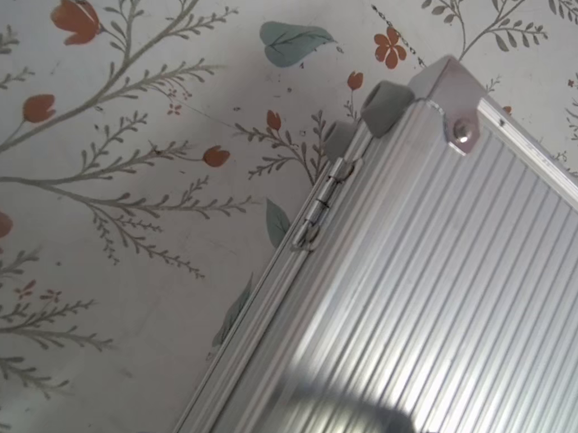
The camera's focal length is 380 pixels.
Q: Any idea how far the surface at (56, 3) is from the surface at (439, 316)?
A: roughly 0.164 m
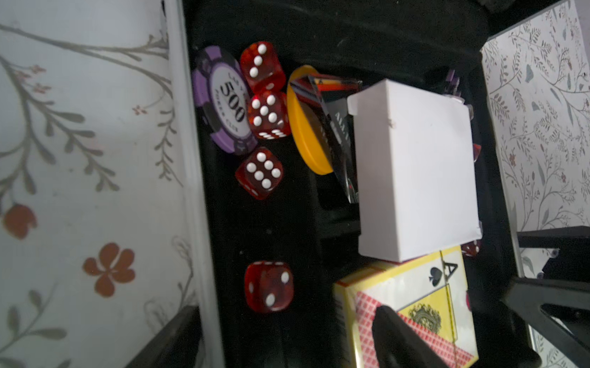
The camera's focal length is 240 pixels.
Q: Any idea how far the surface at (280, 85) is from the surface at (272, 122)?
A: roughly 0.018 m
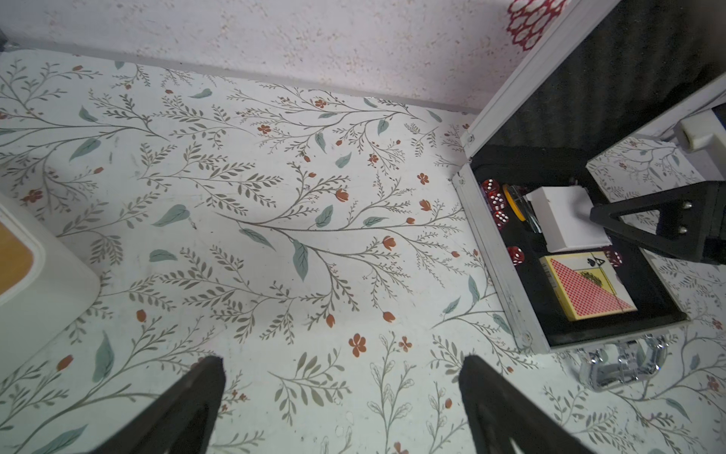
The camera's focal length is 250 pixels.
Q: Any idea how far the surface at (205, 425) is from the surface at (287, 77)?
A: roughly 0.432 m
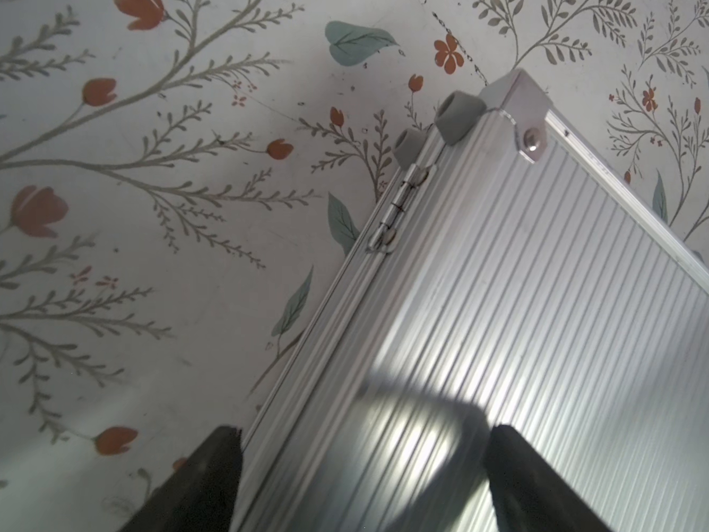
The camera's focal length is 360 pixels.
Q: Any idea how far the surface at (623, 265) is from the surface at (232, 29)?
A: roughly 0.163 m
